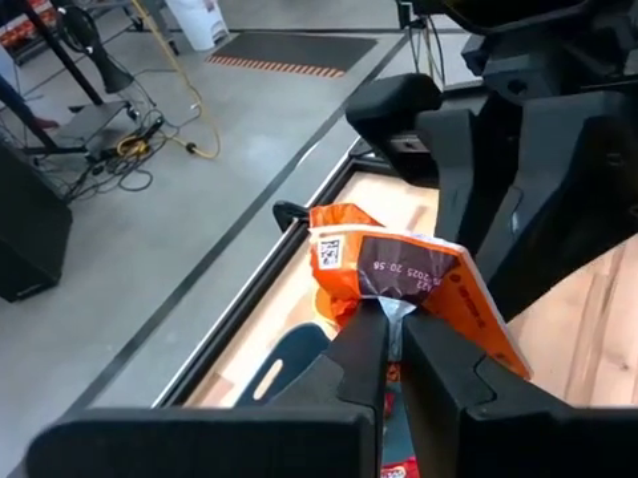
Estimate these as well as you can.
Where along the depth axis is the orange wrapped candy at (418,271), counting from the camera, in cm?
10.2 centimeters
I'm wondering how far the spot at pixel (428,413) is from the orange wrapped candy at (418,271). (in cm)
3.7 centimeters
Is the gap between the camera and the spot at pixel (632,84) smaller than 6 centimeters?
no
